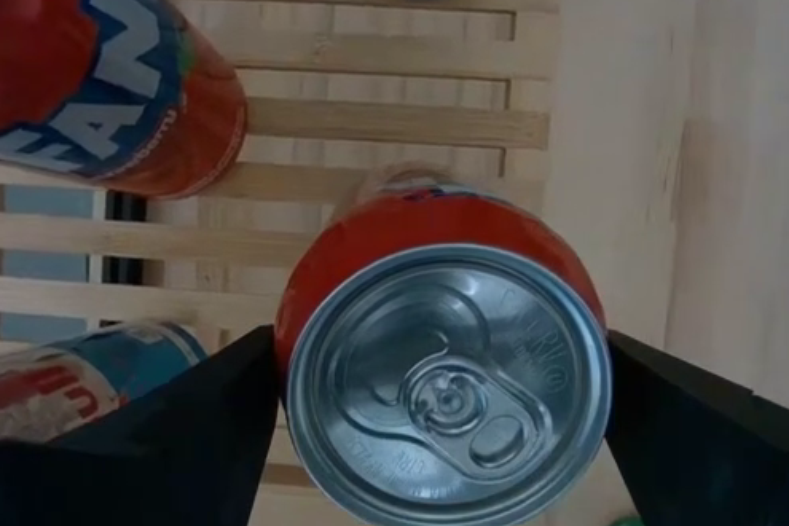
Question: If the gripper were directly over the red-and-blue can located at (32, 392) but should be over the red-orange can located at (442, 348), which way should it shift to correct the error, right or left?
Answer: Right.

Question: If a robot misplaced the red-and-blue can located at (32, 392) onto the red-orange can located at (442, 348)'s location, which direction in the image fixes it, right or left?
Answer: Left.

Question: If a grasp were aimed at the exact centre of this view, on which side of the red aluminium can located at (59, 78) would the gripper close, left or right?
Answer: Right.

Question: Sweeping upward from the bottom border of the picture, would the red aluminium can located at (59, 78) be reached before the red-orange can located at (442, 348)?
Answer: No.

Question: Would a line sliding down from the top of the photo reach the red aluminium can located at (59, 78) before the red-orange can located at (442, 348)?
Answer: Yes.

